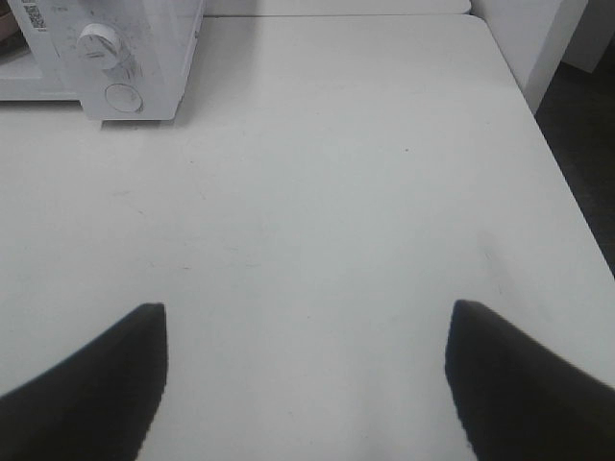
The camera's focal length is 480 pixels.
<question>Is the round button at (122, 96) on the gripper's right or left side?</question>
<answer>Easy: left.</answer>
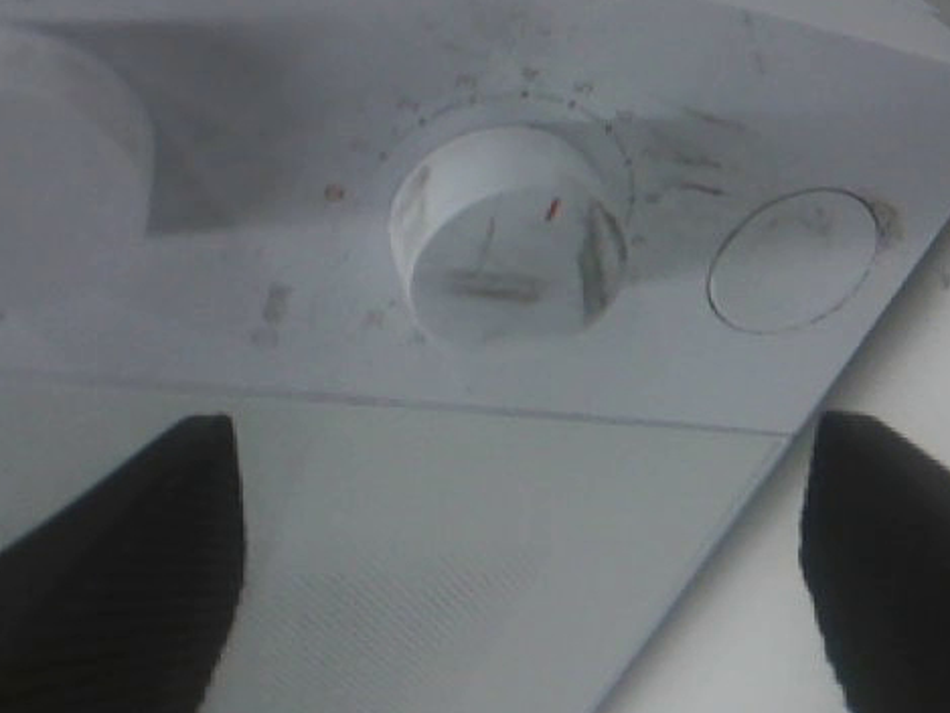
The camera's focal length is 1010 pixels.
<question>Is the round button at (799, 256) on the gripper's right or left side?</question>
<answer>Easy: right.</answer>
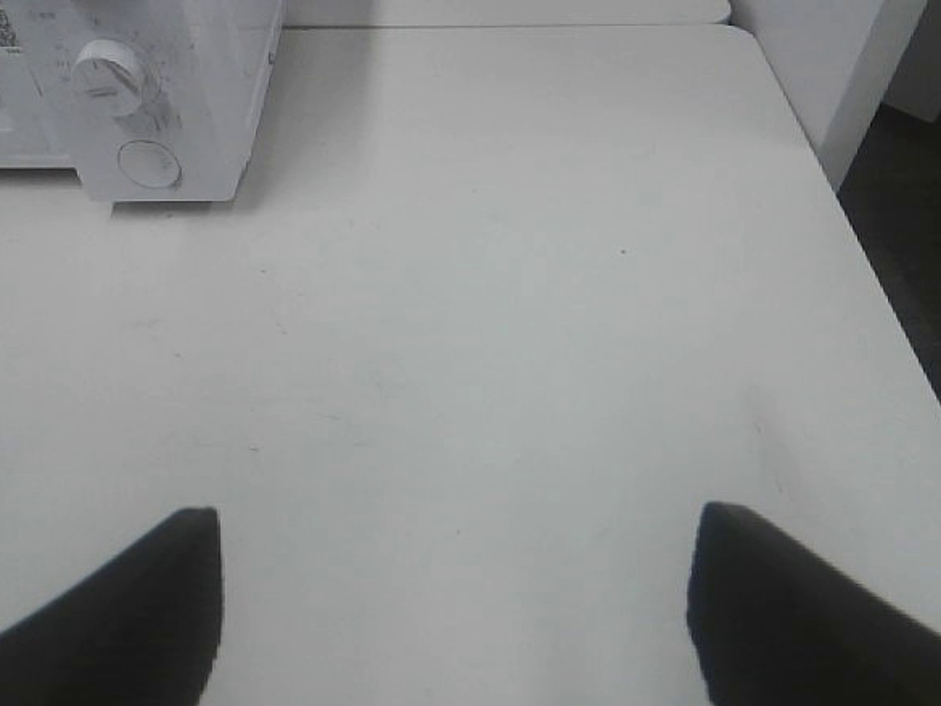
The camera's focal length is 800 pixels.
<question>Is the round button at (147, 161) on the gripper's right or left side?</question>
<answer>Easy: left.</answer>
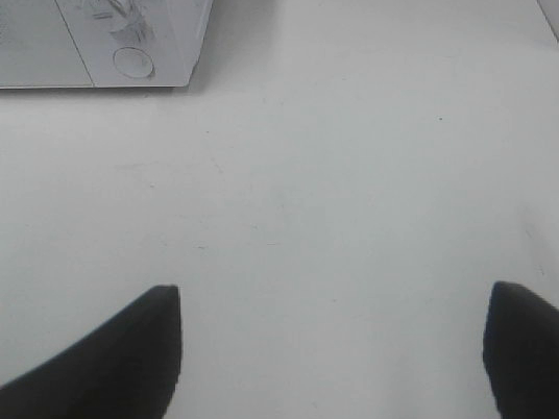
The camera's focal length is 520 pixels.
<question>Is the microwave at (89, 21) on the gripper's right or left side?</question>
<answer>Easy: left.</answer>
